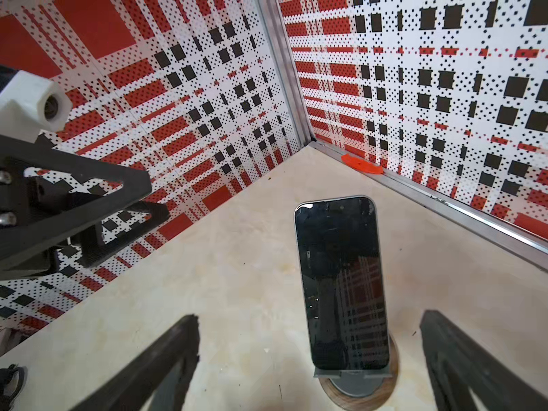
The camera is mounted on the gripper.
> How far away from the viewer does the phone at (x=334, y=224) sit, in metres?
0.199 metres.
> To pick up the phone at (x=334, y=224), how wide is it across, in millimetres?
69 millimetres.
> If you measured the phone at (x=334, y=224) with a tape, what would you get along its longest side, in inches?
5.8 inches.
